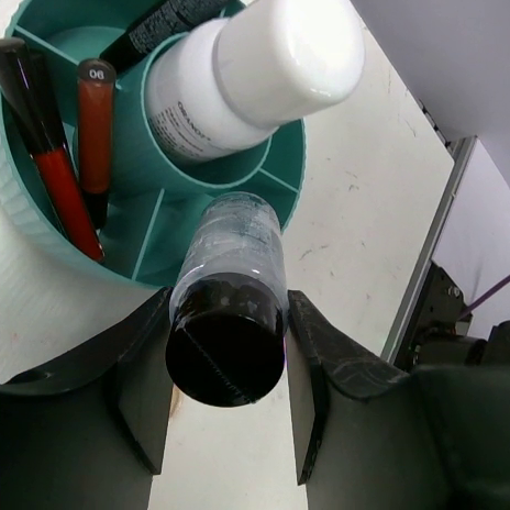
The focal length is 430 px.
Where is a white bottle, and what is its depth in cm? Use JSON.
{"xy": [250, 73], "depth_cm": 12.0}
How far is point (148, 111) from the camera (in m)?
0.159
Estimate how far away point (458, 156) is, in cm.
53.1
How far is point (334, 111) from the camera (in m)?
0.389
